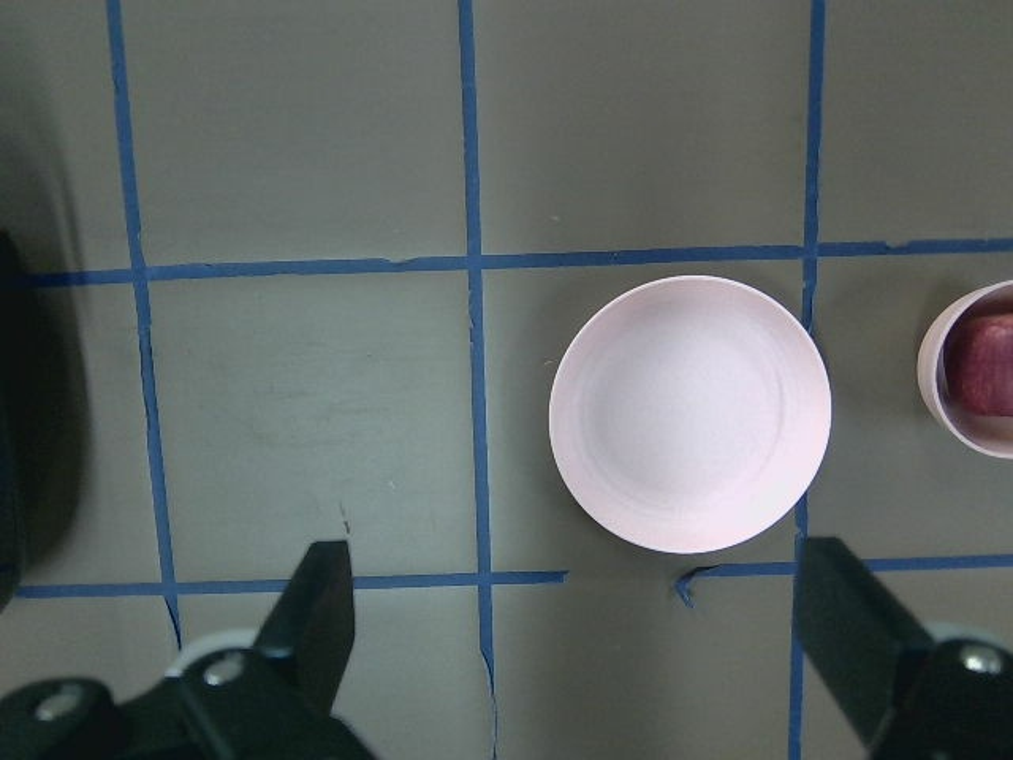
Operator: How wide is the plate from the gripper's point of view?
Robot: approx. 19.5 centimeters
